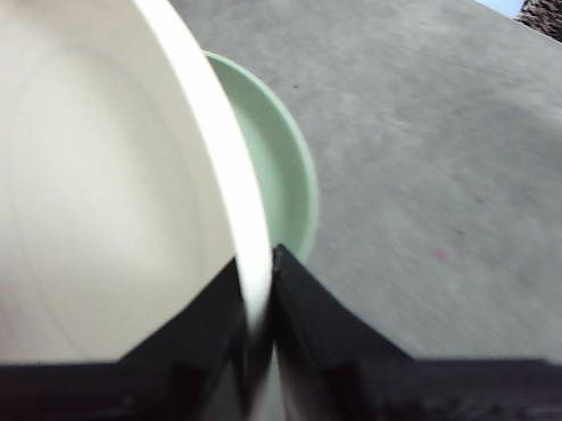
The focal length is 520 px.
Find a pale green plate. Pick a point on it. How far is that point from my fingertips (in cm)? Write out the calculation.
Where the fingertips would meet: pixel (262, 262), depth ≈ 13.3 cm
Pale green plate: pixel (278, 175), depth ≈ 36.4 cm
Ahead = object depth − fingertip depth = 36.4 − 13.3 = 23.1 cm
Right of the fingertips ≈ 1.1 cm
Down from the fingertips ≈ -1.4 cm
Total distance = √(ahead² + right² + down²) = √(23.1² + 1.1² + (-1.4)²) = 23.2 cm
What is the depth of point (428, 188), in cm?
54.7
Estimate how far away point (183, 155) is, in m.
0.156
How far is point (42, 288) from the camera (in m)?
0.213
